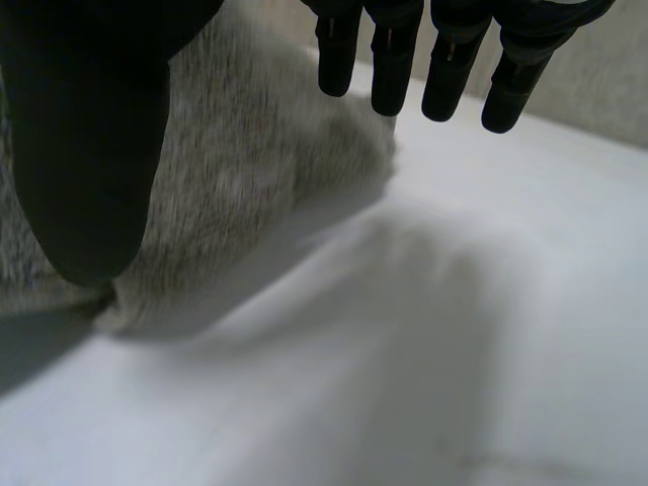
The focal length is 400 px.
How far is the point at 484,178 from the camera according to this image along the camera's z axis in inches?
11.86

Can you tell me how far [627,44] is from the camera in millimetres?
451

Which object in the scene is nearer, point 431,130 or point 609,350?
point 609,350

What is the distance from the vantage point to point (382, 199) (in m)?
0.249

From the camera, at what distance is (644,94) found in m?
0.456

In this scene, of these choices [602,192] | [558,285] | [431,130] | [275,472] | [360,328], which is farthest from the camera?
[431,130]

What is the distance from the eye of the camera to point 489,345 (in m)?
0.160

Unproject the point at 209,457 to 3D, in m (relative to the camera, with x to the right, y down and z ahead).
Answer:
(-0.031, 0.061, 0.111)

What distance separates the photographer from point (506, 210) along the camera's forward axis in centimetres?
26.3

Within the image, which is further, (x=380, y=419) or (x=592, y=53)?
(x=592, y=53)

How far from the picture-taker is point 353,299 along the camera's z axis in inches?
6.76

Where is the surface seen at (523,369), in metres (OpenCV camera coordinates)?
(0.078, 0.050, 0.152)

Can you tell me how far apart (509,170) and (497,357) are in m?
0.216

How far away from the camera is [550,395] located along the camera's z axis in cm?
14.3

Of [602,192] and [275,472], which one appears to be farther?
[602,192]

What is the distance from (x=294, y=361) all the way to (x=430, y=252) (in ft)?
0.333

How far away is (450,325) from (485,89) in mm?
505

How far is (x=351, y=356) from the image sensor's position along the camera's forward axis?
146 millimetres

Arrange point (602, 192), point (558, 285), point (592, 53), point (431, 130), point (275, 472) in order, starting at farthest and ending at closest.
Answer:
point (592, 53) > point (431, 130) > point (602, 192) > point (558, 285) > point (275, 472)

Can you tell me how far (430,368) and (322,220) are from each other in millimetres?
103

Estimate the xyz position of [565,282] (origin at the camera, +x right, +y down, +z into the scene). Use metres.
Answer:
(0.125, 0.022, 0.202)

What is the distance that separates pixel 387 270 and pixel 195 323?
0.090 meters

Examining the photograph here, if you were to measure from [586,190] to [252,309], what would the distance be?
29.2 centimetres
